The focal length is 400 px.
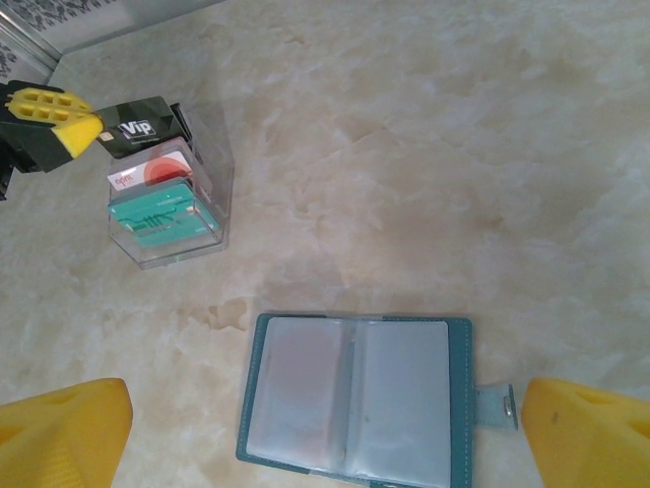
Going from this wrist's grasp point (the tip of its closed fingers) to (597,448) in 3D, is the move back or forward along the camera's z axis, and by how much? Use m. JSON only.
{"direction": "back", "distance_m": 0.023}

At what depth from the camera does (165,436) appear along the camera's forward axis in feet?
1.029

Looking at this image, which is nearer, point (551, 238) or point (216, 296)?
point (551, 238)

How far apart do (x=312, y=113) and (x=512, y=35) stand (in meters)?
0.184

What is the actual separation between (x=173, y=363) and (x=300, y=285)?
131 millimetres

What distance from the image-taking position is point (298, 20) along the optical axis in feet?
1.498

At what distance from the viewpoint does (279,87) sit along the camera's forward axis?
1.384 feet

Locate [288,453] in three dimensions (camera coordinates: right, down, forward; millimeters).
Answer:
(-23, 132, 256)

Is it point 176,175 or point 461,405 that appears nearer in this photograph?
point 461,405

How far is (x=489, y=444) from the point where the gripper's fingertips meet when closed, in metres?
0.178

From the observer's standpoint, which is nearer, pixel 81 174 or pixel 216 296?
pixel 216 296

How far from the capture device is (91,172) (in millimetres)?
511

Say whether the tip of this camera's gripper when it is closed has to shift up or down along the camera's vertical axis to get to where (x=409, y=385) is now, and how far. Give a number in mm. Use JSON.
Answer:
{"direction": "down", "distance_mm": 49}

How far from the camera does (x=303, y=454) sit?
251mm

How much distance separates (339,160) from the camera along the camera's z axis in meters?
0.350

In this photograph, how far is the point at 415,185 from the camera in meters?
0.310

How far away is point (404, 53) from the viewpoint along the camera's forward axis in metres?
0.369

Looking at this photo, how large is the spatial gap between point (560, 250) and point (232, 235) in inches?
10.32

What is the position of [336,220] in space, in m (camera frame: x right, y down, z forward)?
(0.009, -0.023, 0.327)

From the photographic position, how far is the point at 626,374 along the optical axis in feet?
0.696

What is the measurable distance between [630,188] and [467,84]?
0.145 meters

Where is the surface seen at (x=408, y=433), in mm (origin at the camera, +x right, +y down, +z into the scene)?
(49, 109, 234)

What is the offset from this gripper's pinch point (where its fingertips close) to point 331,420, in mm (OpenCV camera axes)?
(3, 74, 160)

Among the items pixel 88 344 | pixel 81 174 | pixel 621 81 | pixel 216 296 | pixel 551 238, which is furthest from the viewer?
pixel 81 174

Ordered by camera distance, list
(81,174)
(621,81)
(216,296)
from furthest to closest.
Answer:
(81,174)
(216,296)
(621,81)

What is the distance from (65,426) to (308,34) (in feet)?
1.495

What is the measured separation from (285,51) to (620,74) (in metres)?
0.316
